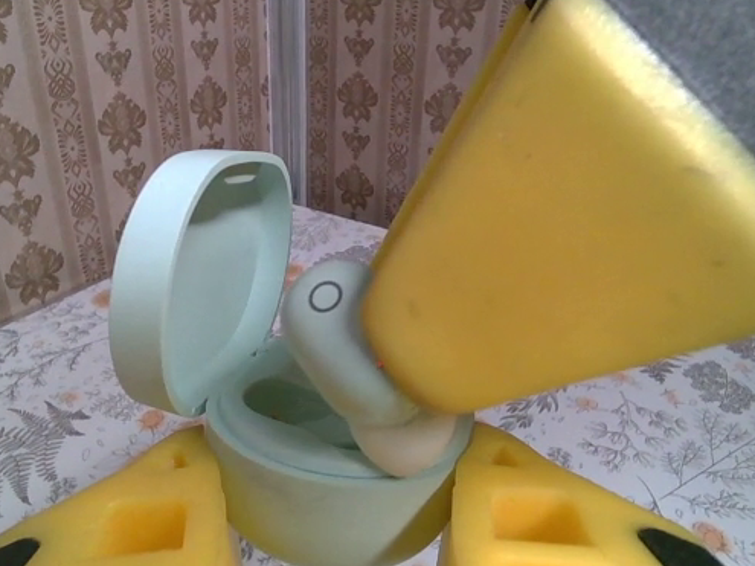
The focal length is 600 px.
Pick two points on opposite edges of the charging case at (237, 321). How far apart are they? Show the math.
Physical size: about 5.3 cm
Opposite edges: (142, 193), (411, 556)
Size in pixels = sqrt((411 - 142)^2 + (556 - 193)^2) = 452 px
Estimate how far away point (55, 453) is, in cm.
43.9
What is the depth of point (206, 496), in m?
0.07
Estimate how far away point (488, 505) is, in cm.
7.0
